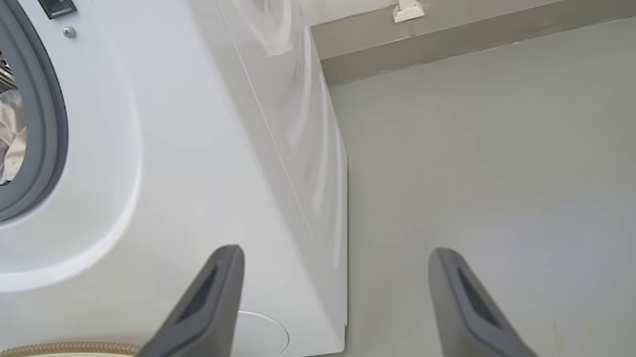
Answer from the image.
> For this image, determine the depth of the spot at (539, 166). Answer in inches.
I'd estimate 27.0in.
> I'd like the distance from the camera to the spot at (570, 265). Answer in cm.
Approximately 54.1cm.
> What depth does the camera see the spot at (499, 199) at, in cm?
65.7cm from the camera.
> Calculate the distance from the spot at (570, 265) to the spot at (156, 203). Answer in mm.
Close to 459mm.
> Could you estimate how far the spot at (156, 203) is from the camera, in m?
About 0.391m.
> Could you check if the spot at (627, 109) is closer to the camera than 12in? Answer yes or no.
no
